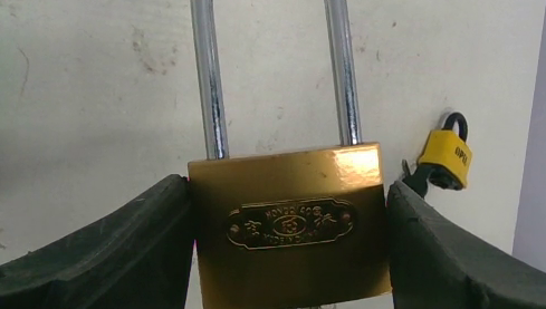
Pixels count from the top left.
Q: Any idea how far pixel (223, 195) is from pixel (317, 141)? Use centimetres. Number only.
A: 18.4
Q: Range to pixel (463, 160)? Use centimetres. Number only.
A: 40.5
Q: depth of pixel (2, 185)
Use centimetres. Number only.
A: 19.7
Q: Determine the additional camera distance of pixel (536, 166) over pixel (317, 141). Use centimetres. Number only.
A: 30.0
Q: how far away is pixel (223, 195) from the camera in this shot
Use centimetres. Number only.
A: 13.8
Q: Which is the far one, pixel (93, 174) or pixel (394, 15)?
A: pixel (394, 15)
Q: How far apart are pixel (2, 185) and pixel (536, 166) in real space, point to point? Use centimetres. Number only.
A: 61.7
